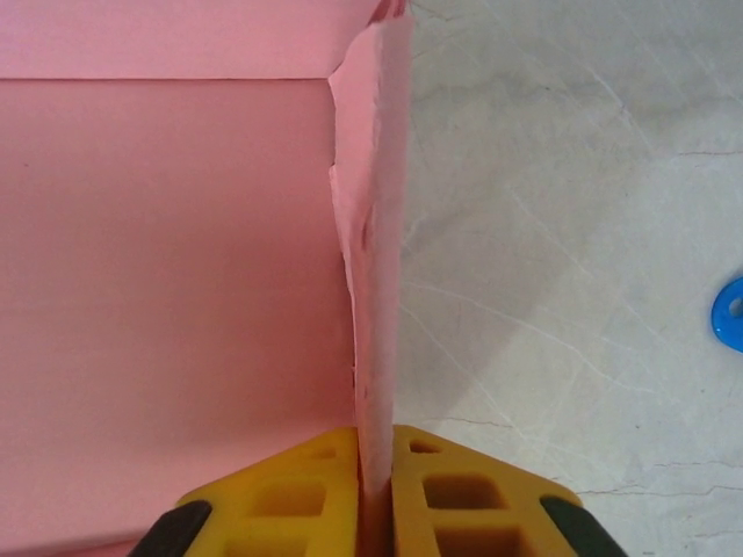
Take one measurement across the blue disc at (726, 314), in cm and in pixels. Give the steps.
True size ≈ 1.7 cm
Edge pixels: (726, 286), (726, 345)
Size in the image = 345 − 286 = 59 px
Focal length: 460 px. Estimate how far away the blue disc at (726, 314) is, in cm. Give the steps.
Depth = focal length × true size / size in the image = 460 × 1.7 / 59 = 13.3 cm
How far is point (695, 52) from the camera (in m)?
0.111
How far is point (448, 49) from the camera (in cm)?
9.8
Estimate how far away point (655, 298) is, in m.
0.123
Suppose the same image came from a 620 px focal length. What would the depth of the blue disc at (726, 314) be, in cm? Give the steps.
Depth = focal length × true size / size in the image = 620 × 1.7 / 59 = 17.9 cm
